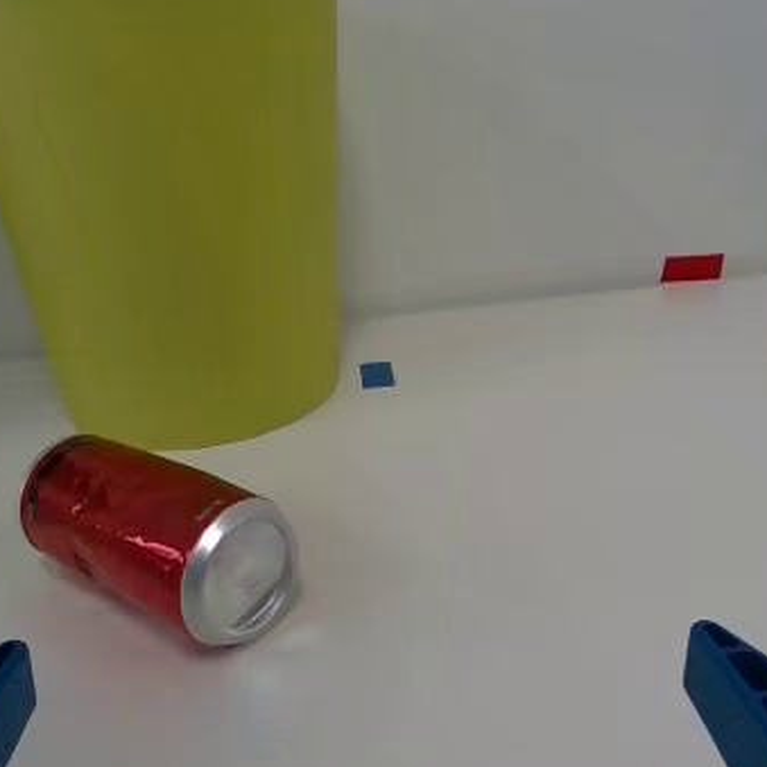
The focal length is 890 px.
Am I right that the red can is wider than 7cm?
nope
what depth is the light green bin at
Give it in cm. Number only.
39.1
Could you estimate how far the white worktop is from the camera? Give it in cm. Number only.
25.2
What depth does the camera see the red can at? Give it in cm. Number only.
29.4
